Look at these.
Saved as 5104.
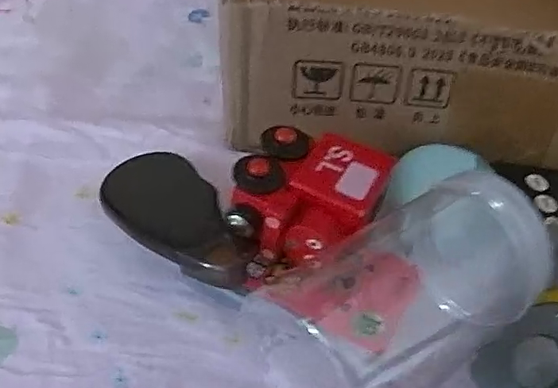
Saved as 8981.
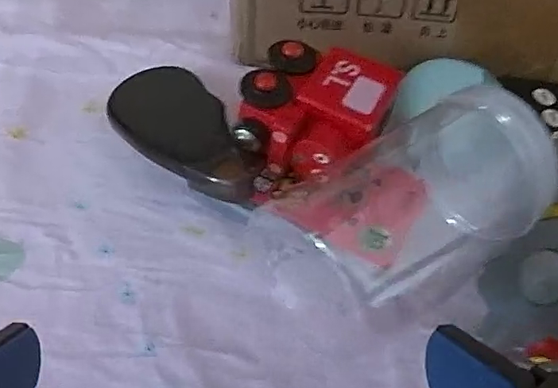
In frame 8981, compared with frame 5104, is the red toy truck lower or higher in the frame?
higher
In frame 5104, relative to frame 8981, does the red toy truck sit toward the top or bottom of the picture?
bottom
